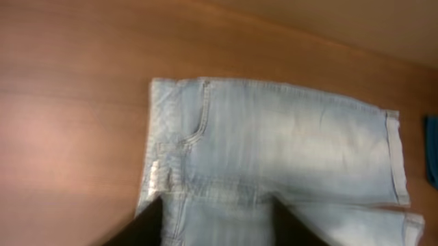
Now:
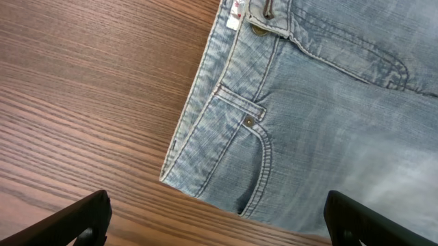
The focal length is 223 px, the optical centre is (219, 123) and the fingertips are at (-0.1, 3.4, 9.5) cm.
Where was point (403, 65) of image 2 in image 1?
[261, 185]
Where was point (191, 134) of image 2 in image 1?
out of view
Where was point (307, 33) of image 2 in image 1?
[197, 186]
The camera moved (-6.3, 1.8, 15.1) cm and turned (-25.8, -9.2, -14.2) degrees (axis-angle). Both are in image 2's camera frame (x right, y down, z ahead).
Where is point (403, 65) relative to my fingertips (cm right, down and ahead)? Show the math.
In image 1: (261, 185)
Lens distortion: small
With the camera's turn undone = (261, 185) rotated by (25.8, 9.2, 14.2) degrees = (293, 97)
Disparity in x = 293 - 403 = -110 px
Pixels from centre = 293 - 219 = 74 px
Depth = (focal length * move right - pixels from centre * move ahead) / disparity = (223 * (-6.3) - 74 * 15.1) / (-110) = (-1404.9 - 1117.4) / (-110) = -2522.3 / (-110) = 22.9 cm
Right of the camera ~ 19.2 cm
Down from the camera ~ -6.1 cm
Offset = (right, down, depth) - fingertips = (19.2, -6.1, 22.9) - (-0.1, 3.4, 9.5) = (19.3, -9.5, 13.4) cm
Would closing now pinch that exact spot? no
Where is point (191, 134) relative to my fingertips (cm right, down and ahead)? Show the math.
In image 1: out of view, so can't triangulate
Depth ~ 21.5 cm
Right of the camera = (x - centre x) * depth / focal length = (191 - 219) * 21.5 / 223 = -2.7 cm
Down from the camera = (y - centre y) * depth / focal length = (134 - 123) * 21.5 / 223 = 1.1 cm
Offset = (right, down, depth) - fingertips = (-2.7, 1.1, 21.5) - (-0.1, 3.4, 9.5) = (-2.6, -2.3, 12.0) cm
Would closing now pinch that exact spot? no
